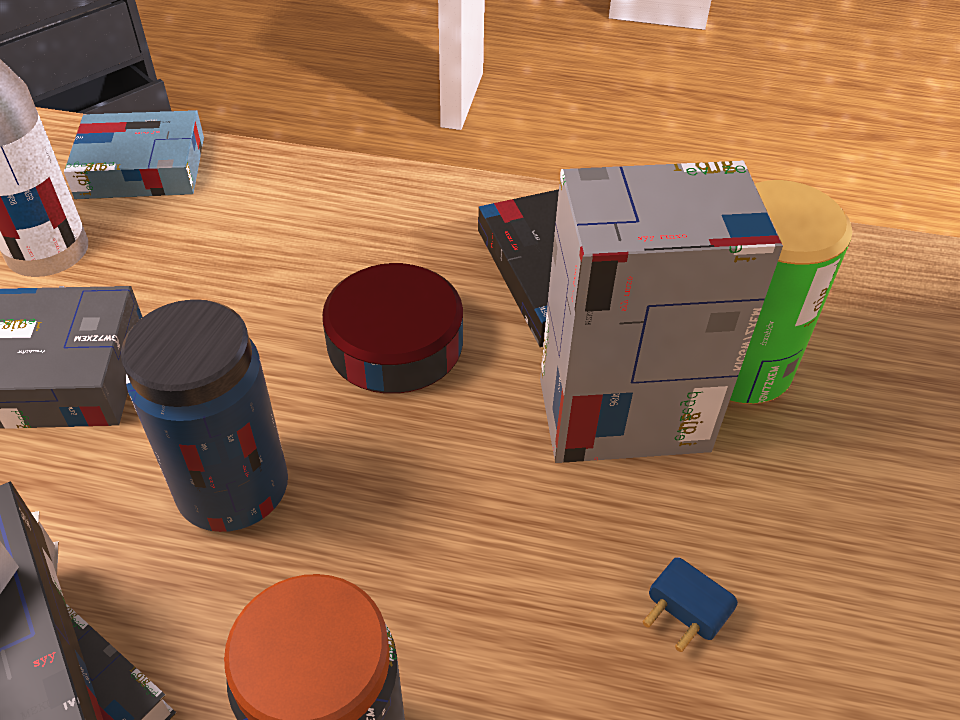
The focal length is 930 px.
Taking depth into account, the can at pixel [393, 327] and the surface at [953, 576] are thirteen inches apart.
Relative to the plug at pixel [690, 601], the can at pixel [393, 327] is further back by four inches.
The z-distance from the camera to the box at pixel [135, 155] is twenty-six inches.
The distance from the camera to the surface at [725, 317] comes out to eighteen inches.
Taking depth into account, the jar at pixel [206, 413] and the surface at [846, 418] are fourteen inches apart.
Of the jar at pixel [206, 413] and the surface at [326, 222], the one farther from the camera is the surface at [326, 222].
Looking through the camera, the surface at [217, 112] is about eighty-five inches away.
